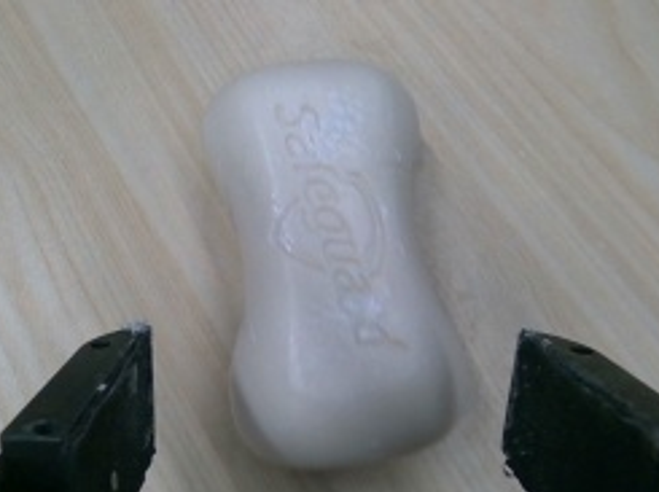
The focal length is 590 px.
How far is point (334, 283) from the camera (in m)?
0.118
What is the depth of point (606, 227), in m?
0.152
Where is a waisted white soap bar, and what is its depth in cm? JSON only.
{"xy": [342, 388], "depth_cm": 11.5}
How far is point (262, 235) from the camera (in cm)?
12.2
